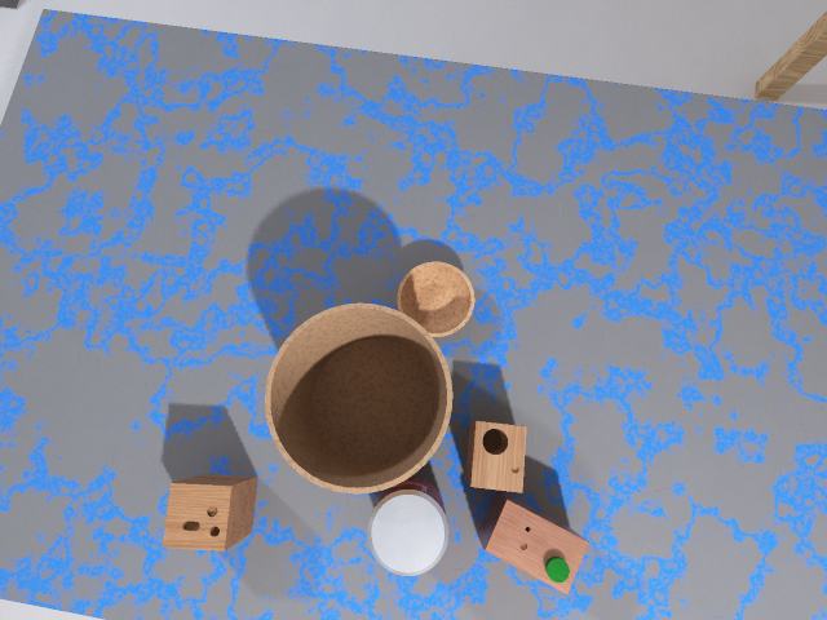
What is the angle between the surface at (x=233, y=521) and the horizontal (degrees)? 89
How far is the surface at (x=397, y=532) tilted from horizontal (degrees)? 0
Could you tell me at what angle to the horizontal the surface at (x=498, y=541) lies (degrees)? 1
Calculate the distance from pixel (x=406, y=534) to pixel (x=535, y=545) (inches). 5
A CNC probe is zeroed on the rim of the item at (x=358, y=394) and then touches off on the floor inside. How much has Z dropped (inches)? 6
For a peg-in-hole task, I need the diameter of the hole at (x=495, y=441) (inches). 1
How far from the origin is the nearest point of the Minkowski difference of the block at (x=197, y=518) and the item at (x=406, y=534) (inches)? 5
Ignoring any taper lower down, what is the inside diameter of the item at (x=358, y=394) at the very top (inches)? 6
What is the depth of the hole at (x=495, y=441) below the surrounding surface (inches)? 2
